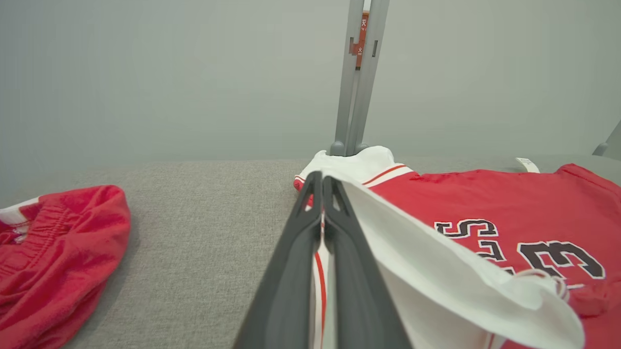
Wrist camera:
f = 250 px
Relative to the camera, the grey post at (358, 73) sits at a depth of 58.9cm.
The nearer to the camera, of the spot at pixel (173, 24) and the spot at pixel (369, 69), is the spot at pixel (173, 24).
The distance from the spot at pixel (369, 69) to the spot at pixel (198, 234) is 52.4cm.
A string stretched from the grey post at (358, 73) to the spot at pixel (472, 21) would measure 28.6cm.
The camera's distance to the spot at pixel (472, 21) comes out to 54.1cm.
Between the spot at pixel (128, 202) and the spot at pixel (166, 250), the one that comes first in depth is the spot at pixel (166, 250).
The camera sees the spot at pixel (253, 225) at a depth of 24.4cm.
